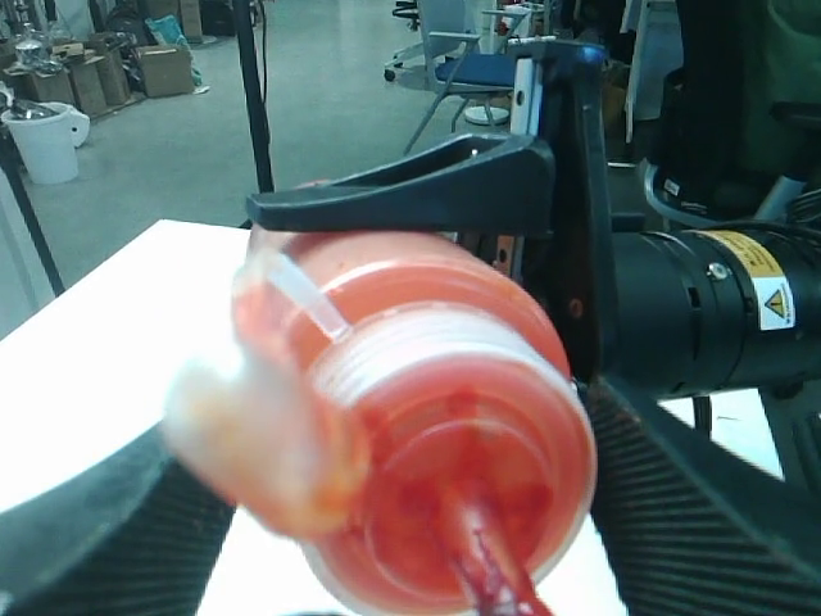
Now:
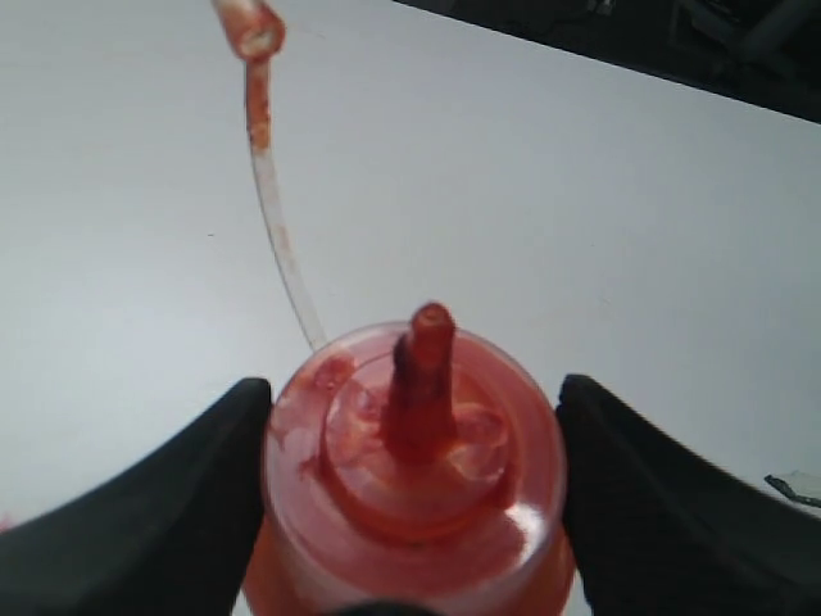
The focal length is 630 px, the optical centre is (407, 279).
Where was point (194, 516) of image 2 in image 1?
on the gripper
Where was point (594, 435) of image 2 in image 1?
on the gripper
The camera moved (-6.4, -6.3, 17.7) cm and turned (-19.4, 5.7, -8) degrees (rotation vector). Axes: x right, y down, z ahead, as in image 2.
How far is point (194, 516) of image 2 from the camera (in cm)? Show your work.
In image 1: it moves with the camera, so can't triangulate
Depth by eye ≈ 7.8 cm
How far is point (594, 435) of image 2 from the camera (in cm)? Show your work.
In image 1: it moves with the camera, so can't triangulate
Depth by eye ≈ 9.7 cm
